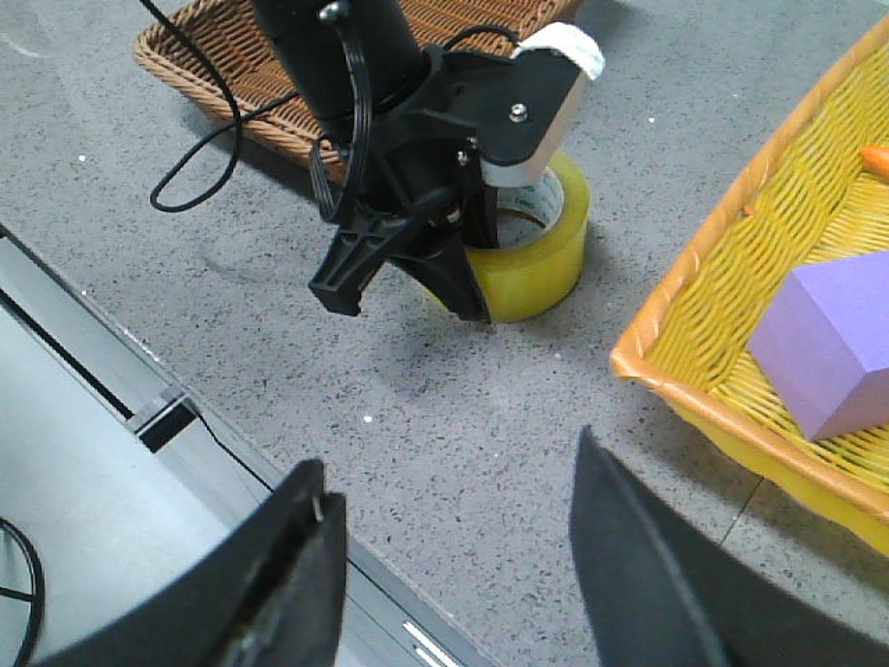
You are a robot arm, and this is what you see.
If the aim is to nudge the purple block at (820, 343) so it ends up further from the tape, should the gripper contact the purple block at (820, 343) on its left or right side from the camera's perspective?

left

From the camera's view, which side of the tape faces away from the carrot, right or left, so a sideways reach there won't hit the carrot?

left

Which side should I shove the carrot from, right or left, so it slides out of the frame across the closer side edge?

left

